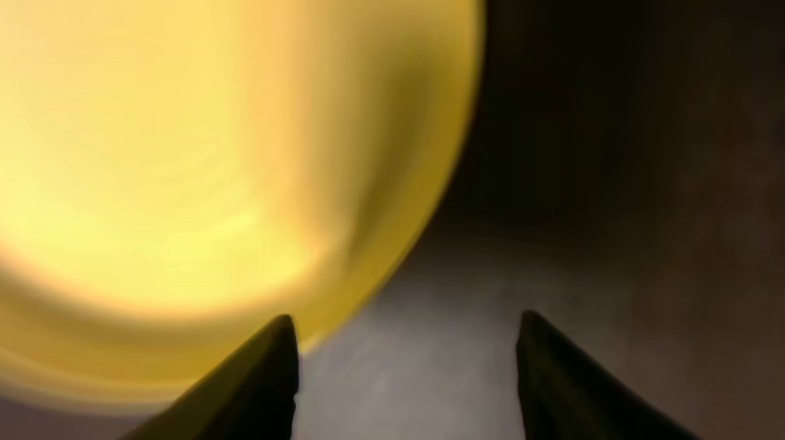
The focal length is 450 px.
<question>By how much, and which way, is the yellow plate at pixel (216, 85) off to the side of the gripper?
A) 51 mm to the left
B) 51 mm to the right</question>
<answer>A</answer>
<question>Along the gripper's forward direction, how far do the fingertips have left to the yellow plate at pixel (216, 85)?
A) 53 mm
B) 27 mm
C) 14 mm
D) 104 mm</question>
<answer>A</answer>
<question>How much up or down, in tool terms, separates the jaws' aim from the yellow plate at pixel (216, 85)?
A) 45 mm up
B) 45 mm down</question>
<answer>A</answer>
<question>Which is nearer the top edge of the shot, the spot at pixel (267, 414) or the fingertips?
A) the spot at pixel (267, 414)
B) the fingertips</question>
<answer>B</answer>
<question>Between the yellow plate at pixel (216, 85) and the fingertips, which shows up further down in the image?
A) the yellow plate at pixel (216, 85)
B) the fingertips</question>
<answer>B</answer>
